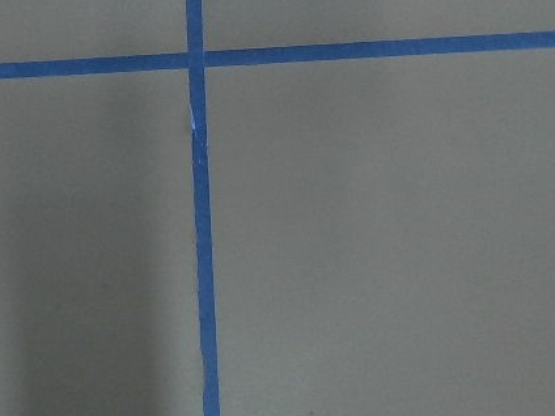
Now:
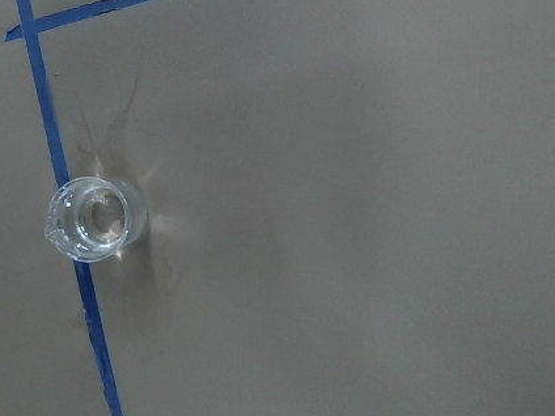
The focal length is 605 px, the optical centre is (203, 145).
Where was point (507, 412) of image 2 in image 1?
out of view
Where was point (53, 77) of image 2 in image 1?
out of view
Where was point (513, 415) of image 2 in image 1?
out of view
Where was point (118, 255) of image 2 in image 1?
out of view
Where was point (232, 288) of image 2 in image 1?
out of view
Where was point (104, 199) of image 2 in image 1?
out of view
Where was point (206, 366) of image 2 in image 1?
out of view
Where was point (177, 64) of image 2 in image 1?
out of view
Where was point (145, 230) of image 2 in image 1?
out of view
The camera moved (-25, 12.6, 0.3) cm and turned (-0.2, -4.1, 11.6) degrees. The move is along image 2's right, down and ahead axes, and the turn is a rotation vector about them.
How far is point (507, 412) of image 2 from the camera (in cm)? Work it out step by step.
In image 1: out of view, so can't triangulate
Depth by eye ~ 37.3 cm
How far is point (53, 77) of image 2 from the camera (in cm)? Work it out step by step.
In image 1: out of view, so can't triangulate
Depth by eye ~ 42.0 cm
